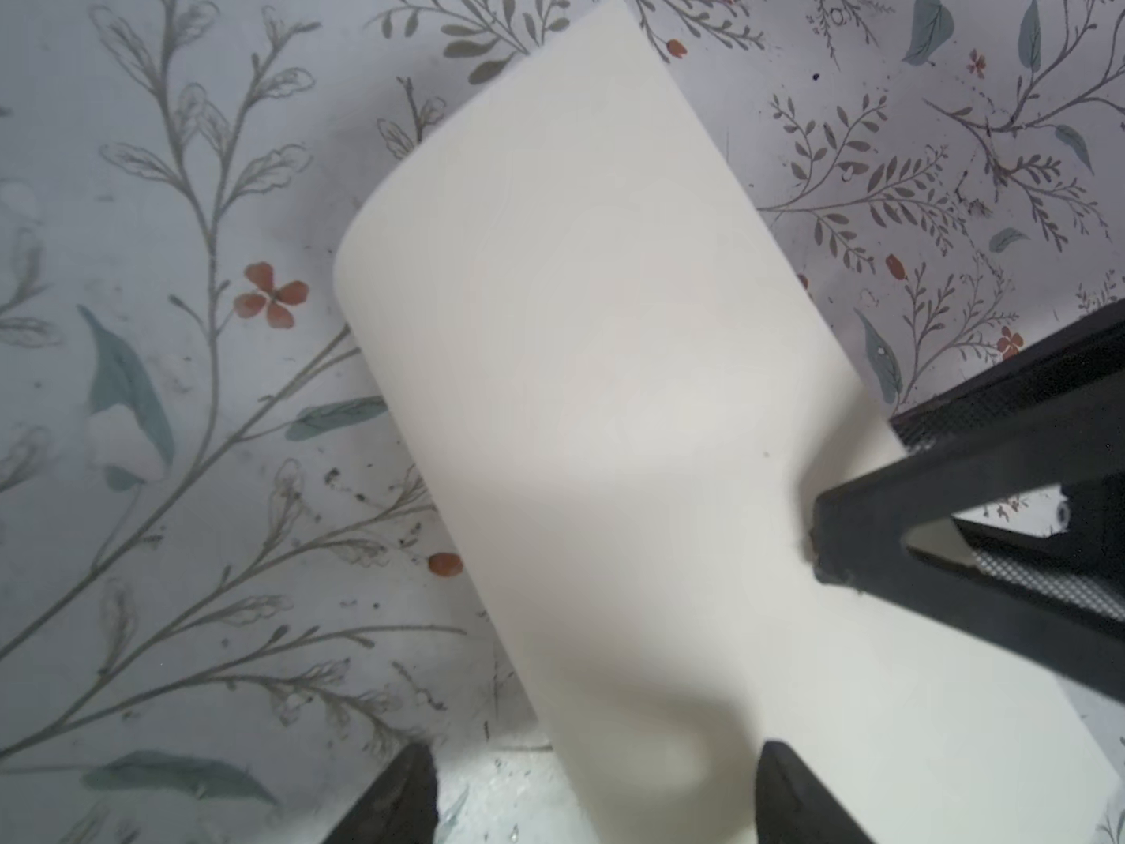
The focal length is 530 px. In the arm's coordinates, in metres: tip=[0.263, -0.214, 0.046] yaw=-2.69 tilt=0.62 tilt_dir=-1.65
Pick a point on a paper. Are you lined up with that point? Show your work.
Paper: pixel (621, 409)
Spot straight below the gripper: (531, 692)
Error right in the image ≈ 0.005 m
Error up in the image ≈ 0.061 m
Image right, in the arm's axes = (cos(yaw), sin(yaw)) = (cos(-2.69), sin(-2.69)) = (-0.900, -0.436)
Image up, in the arm's axes = (-sin(yaw), cos(yaw)) = (0.436, -0.900)
Move = error right * image right + error up * image up = 0.005 * (-0.900, -0.436) + 0.061 * (0.436, -0.900) = (0.022, -0.057) m
Target = tip + move = (0.263, -0.214) + (0.022, -0.057) = (0.285, -0.271) m
Length of the move = sqrt(0.022^2 + (-0.057)^2) = 0.061 m
Lined up (within 0.02 m)? 0.061 >= 0.02, so no
